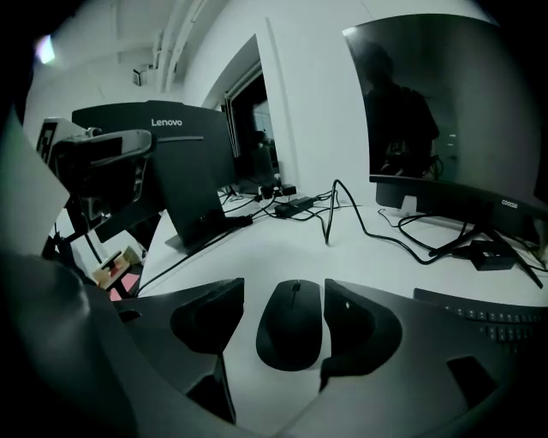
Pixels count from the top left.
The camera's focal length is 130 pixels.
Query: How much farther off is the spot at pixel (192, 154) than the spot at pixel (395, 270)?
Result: I'd say 159 mm.
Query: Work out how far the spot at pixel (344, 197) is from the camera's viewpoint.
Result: About 442 mm from the camera.
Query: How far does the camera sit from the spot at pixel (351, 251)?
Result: Roughly 213 mm.
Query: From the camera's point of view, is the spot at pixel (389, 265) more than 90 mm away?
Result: yes
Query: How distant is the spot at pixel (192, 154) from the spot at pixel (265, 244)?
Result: It comes to 327 mm.
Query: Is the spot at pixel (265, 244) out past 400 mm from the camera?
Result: no
